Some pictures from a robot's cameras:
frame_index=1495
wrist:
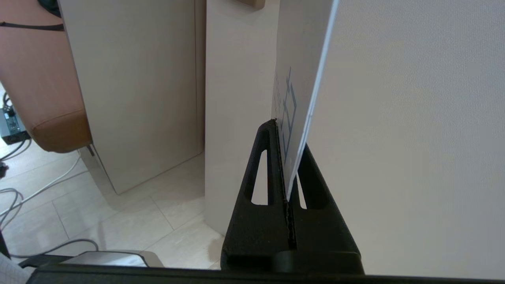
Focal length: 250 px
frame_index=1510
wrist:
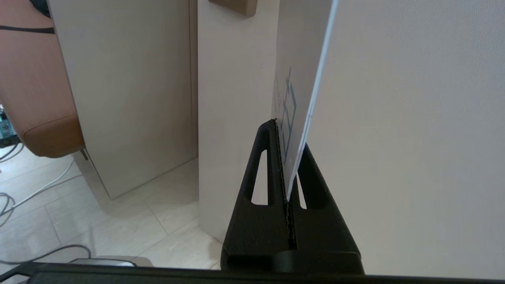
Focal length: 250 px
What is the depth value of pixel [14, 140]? 1.106 m
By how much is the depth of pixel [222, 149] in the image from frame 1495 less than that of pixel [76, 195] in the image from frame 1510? 0.402 m
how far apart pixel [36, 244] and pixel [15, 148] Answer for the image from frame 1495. 0.510 m
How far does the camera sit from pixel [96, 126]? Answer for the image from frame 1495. 0.818 m
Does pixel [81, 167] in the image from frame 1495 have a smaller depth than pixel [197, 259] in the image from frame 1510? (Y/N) N
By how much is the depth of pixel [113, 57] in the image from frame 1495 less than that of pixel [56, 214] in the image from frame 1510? 0.210 m
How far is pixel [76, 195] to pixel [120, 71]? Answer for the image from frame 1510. 0.580 m
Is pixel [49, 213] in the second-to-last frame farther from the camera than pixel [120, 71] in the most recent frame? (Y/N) Y
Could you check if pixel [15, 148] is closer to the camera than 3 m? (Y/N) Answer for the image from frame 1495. Y
